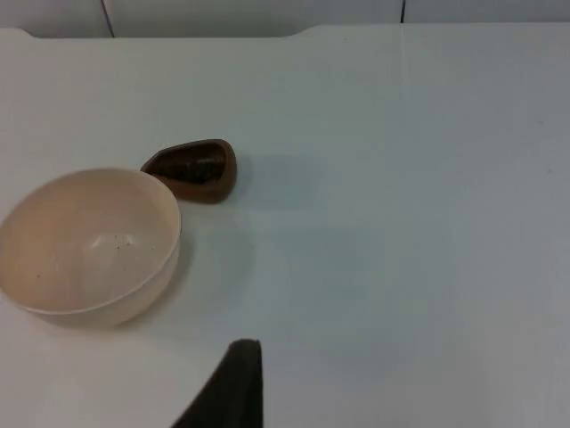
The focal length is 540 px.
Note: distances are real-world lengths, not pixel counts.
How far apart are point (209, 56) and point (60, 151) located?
0.744 ft

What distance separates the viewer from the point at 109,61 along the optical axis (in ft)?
2.298

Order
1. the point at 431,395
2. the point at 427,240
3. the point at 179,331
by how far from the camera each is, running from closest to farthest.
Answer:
the point at 431,395 → the point at 179,331 → the point at 427,240

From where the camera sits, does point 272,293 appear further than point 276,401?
Yes

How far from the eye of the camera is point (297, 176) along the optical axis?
549 millimetres

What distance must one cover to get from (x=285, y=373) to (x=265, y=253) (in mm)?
117

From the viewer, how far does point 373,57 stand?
678mm

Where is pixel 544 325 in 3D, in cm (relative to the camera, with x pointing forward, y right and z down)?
(42.5, 20.2, 7.5)

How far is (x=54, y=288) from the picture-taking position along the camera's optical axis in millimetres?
465

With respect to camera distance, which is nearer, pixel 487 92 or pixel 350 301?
pixel 350 301

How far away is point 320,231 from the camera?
1.641 feet

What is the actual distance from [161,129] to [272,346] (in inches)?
11.81

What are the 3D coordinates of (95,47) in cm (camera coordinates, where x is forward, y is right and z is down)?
(72.3, -24.8, -24.0)

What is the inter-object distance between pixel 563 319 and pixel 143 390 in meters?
0.327

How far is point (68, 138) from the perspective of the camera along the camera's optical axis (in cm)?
60.4

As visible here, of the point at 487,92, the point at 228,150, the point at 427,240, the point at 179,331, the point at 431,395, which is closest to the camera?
the point at 431,395

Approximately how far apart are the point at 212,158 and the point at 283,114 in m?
0.120

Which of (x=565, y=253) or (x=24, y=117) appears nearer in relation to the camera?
(x=565, y=253)

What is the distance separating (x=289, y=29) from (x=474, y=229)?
16.24 inches

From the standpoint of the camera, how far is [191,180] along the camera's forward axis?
0.533 metres

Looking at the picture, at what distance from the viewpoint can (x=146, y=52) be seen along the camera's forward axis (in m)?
0.710

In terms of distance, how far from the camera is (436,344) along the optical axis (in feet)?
1.376

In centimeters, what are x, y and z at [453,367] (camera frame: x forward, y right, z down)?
(40.7, 12.6, 10.3)
